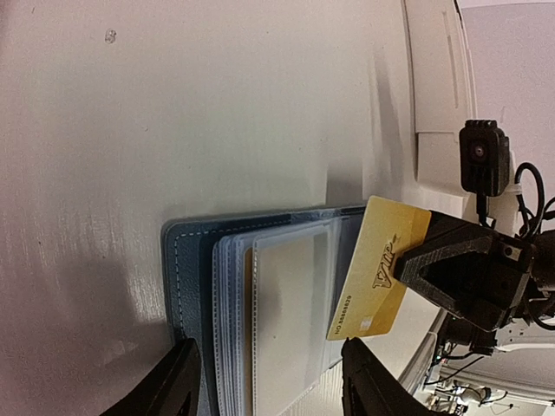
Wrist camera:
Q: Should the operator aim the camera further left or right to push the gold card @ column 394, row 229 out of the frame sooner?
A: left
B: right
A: A
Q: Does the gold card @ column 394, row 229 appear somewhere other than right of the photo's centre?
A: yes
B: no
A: B
